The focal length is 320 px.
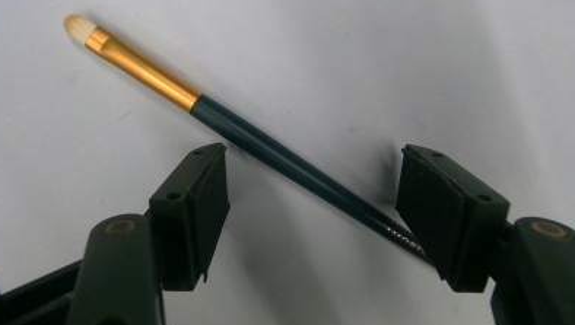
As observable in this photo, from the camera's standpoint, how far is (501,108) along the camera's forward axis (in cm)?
10.5

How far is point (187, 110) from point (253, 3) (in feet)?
0.122

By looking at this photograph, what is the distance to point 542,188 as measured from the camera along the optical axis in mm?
111

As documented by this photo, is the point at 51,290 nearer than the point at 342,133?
Yes

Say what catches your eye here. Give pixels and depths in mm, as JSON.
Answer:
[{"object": "brush", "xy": [221, 120], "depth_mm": 95}]

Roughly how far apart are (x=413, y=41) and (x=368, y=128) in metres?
0.031

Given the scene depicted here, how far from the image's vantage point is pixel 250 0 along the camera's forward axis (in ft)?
0.307

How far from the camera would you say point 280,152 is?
0.099m

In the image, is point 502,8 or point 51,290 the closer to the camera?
point 51,290

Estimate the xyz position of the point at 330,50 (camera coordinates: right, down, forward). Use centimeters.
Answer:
(1.3, -3.5, 9.8)

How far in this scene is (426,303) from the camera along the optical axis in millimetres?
116

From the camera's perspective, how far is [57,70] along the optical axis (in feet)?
0.308

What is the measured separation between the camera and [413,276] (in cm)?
11.3

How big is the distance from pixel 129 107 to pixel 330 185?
6.7cm

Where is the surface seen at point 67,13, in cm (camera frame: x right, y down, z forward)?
(-6.4, -4.3, 9.1)

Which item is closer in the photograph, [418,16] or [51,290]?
[51,290]

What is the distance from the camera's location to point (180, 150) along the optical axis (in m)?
0.101
